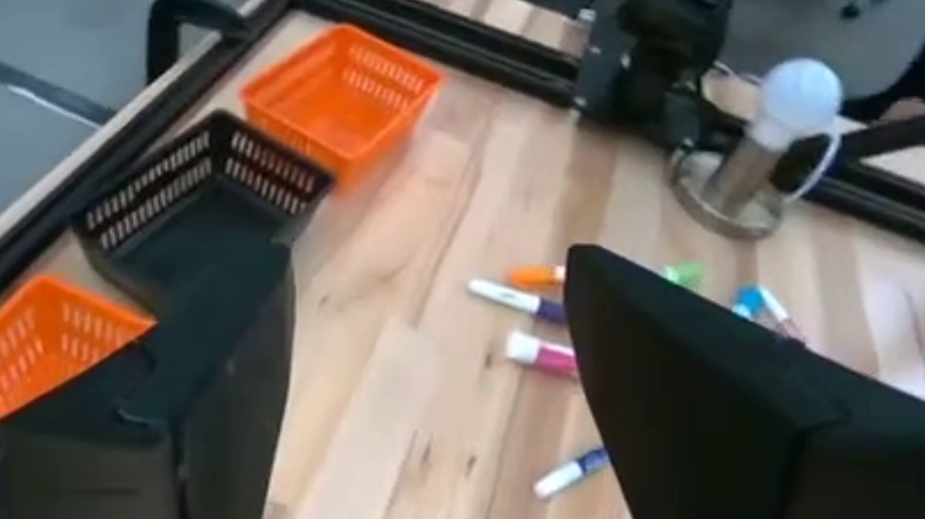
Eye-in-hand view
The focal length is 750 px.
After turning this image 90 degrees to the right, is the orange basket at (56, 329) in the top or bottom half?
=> top
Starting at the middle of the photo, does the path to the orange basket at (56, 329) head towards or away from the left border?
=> towards
